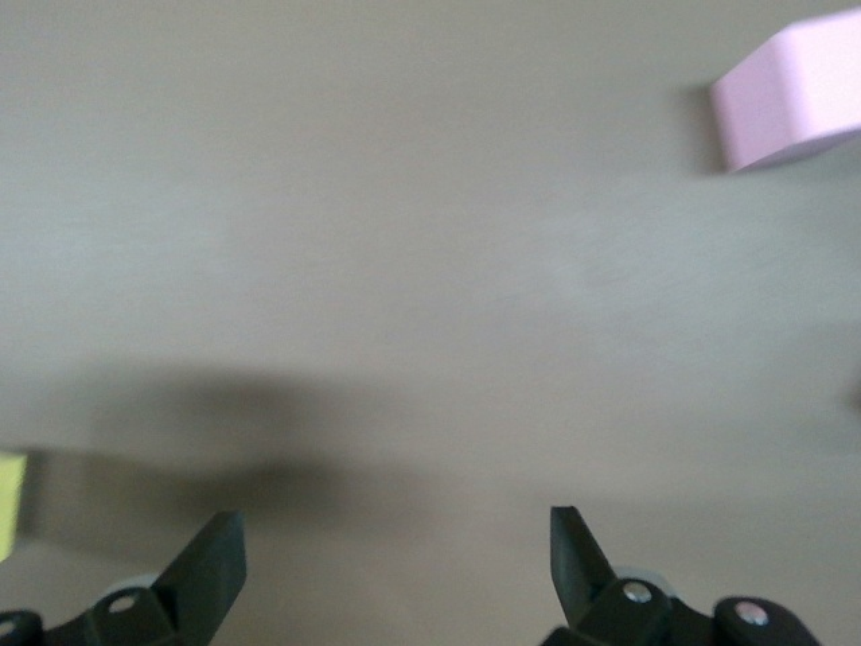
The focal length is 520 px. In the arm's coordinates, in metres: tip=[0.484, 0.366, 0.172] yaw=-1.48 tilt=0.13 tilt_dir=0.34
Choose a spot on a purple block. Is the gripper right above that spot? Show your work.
Purple block: pixel (787, 104)
Spot straight below the gripper: (423, 420)
Offset right in the picture ≈ 0.202 m
Offset up in the picture ≈ 0.179 m
Picture right, in the arm's axes = (cos(yaw), sin(yaw)) = (cos(-1.48), sin(-1.48)) = (0.091, -0.996)
Picture up, in the arm's axes = (-sin(yaw), cos(yaw)) = (0.996, 0.091)
Move = offset right * picture right + offset up * picture up = 0.202 * (0.091, -0.996) + 0.179 * (0.996, 0.091) = (0.197, -0.185) m
Target = tip + move = (0.484, 0.366) + (0.197, -0.185) = (0.681, 0.181) m
Distance to move = sqrt(0.197^2 + (-0.185)^2) = 0.270 m
Lined up (within 0.02 m)? 0.270 >= 0.02, so no
